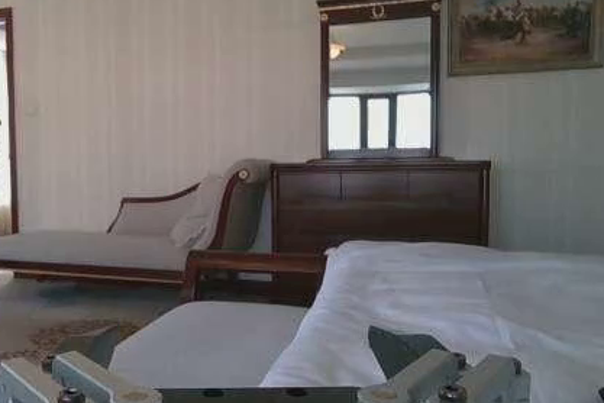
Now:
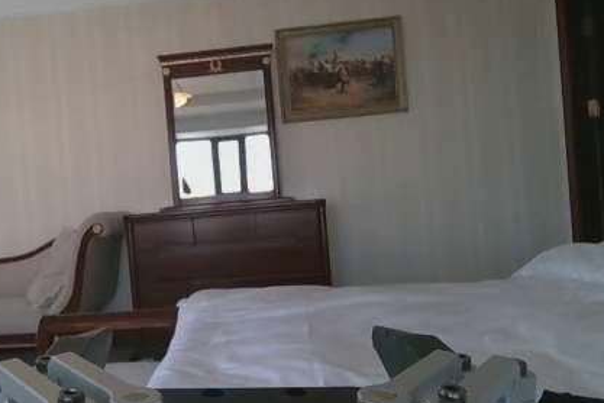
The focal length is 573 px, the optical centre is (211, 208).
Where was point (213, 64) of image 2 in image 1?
[376, 10]
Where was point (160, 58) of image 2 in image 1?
[318, 3]
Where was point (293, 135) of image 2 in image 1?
[458, 90]
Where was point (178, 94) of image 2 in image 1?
[332, 45]
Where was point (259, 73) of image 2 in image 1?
[427, 20]
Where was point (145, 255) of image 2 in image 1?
[288, 206]
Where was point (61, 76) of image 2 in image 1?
[217, 20]
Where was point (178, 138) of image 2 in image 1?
[330, 91]
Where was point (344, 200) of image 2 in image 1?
[511, 164]
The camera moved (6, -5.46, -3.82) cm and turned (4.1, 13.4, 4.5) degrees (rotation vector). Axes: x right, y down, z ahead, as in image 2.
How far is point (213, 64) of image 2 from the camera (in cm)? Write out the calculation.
Match in image 1: (376, 10)
Lens distortion: small
With the camera's turn undone = (376, 10) rotated by (-4.1, -13.4, -4.5) degrees = (222, 55)
Disparity in x = 222 - 213 = 9 px, too small to triangulate
Depth ≈ 366.6 cm
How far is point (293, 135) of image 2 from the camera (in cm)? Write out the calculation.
Match in image 1: (458, 90)
Lens distortion: small
With the camera's turn undone = (458, 90) rotated by (-4.1, -13.4, -4.5) degrees = (302, 126)
Disparity in x = 302 - 293 = 9 px, too small to triangulate
Depth ≈ 370.4 cm
